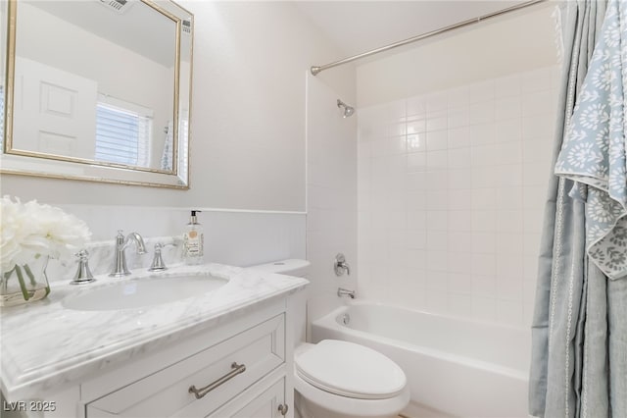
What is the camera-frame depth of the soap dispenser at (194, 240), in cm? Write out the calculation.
Edges: (193, 209), (193, 264)
Real size parallel to the image plane ≈ 20.0 cm
Size in the image = 264 - 209 = 55 px
Focal length ≈ 280 px
Depth = focal length × real size / size in the image = 280 × 20.0 / 55 = 101.8 cm
